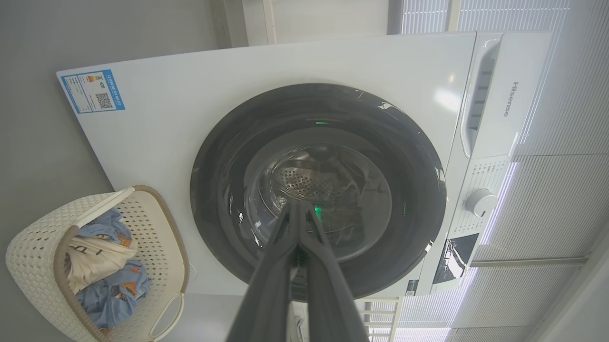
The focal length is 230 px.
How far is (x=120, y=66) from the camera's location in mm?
381

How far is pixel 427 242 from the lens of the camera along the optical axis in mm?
452

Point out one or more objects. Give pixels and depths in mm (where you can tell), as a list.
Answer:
- dial (478, 202): 455 mm
- basket (34, 238)
- door (214, 156): 414 mm

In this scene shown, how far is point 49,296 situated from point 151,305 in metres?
0.23

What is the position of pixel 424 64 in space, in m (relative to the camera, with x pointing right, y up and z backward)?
(0.185, 0.184, -0.352)

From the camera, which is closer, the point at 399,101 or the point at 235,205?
the point at 399,101

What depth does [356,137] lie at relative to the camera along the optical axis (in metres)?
0.41

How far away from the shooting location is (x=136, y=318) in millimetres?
487

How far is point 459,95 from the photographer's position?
373 mm

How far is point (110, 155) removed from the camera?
46.3 centimetres

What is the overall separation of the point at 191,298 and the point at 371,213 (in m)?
0.73

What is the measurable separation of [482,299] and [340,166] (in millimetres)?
2420

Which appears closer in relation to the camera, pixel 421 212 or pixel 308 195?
pixel 421 212

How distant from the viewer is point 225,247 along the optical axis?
503mm

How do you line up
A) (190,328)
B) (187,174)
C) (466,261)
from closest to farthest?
1. (187,174)
2. (466,261)
3. (190,328)

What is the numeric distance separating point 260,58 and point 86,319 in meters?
0.47

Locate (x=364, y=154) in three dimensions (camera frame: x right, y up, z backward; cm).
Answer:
(11.1, 5.4, -43.3)

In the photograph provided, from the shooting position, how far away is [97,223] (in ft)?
1.35
